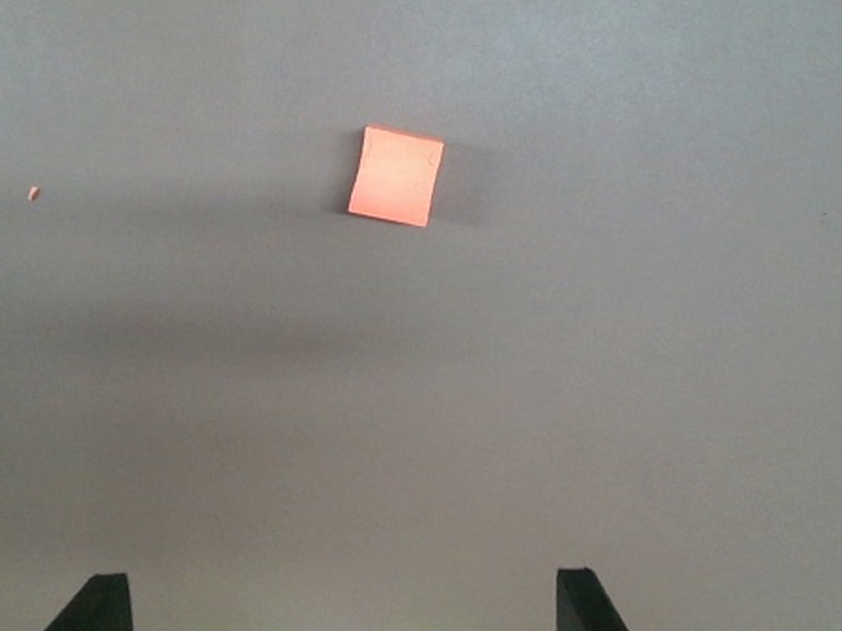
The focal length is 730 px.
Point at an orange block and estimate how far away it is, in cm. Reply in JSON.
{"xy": [398, 176], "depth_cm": 53.4}
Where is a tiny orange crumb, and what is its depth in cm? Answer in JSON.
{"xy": [36, 195], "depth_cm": 59.9}
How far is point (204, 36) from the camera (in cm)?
55.9
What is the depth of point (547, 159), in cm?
57.5
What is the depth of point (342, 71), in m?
0.56
